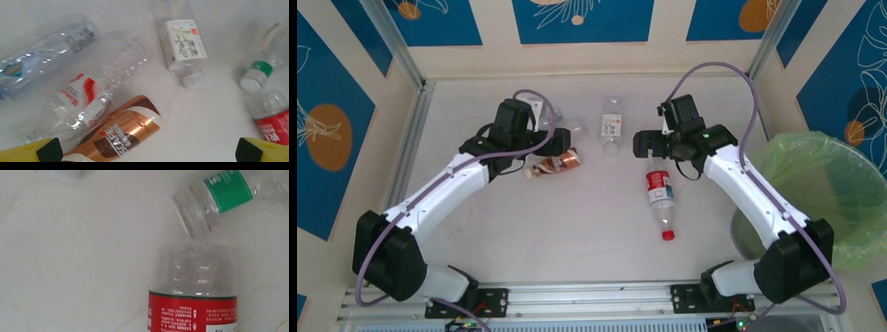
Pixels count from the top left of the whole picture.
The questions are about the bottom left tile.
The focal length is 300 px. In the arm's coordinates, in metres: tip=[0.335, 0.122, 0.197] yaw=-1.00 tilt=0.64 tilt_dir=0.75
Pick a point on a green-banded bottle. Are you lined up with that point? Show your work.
Green-banded bottle: pixel (277, 172)
Spot straight below the gripper: (163, 293)
Offset right in the picture ≈ 0.084 m
Offset up in the picture ≈ 0.089 m
Picture right, in the arm's axes = (cos(yaw), sin(yaw)) = (cos(-1.00), sin(-1.00)) = (0.540, -0.841)
Picture up, in the arm's axes = (-sin(yaw), cos(yaw)) = (0.841, 0.540)
Move = offset right × picture right + offset up × picture up = 0.084 × (0.540, -0.841) + 0.089 × (0.841, 0.540) = (0.120, -0.023) m
Target = tip + move = (0.335, 0.122) + (0.120, -0.023) = (0.455, 0.099) m
Length of the move = √(0.120² + (-0.023)²) = 0.122 m
Lined up (within 0.02 m)? 0.122 ≥ 0.02, so no
